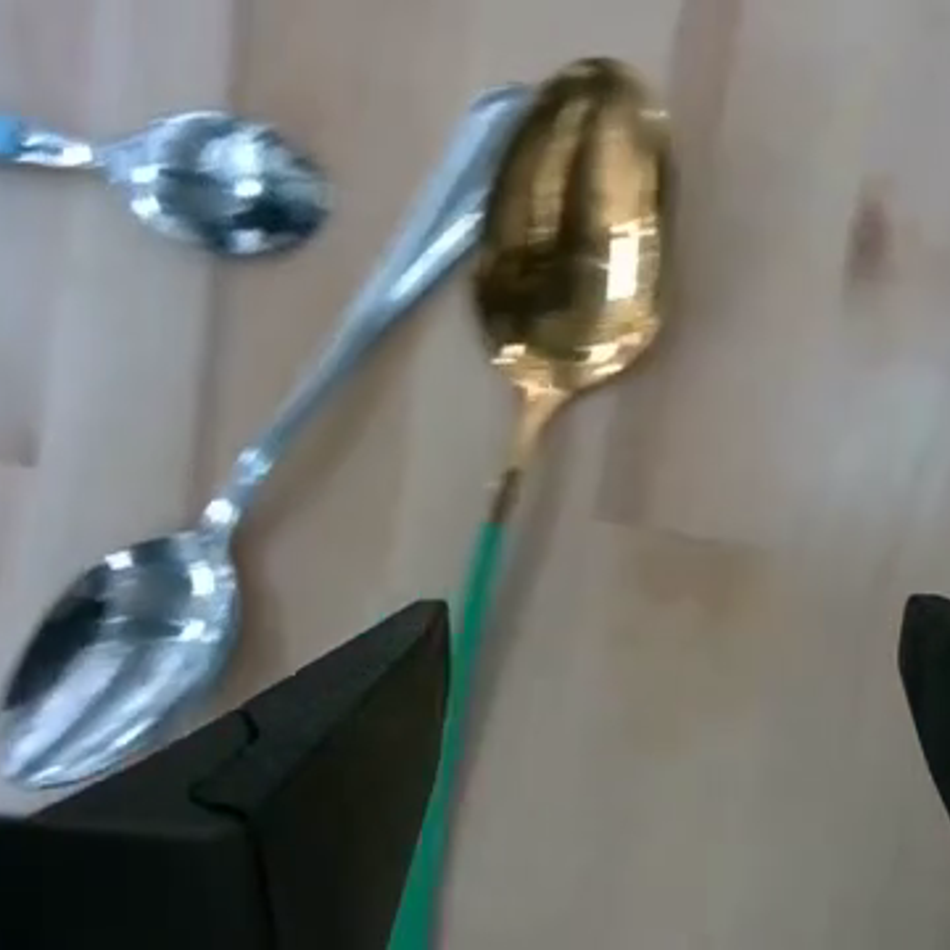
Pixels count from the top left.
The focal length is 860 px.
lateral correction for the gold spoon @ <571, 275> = Left
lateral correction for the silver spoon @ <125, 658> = Left
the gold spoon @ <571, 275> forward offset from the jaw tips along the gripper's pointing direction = 76 millimetres
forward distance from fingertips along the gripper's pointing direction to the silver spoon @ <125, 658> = 61 millimetres
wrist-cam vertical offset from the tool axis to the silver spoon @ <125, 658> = Down 42 millimetres
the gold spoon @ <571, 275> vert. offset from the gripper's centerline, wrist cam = Up 36 millimetres
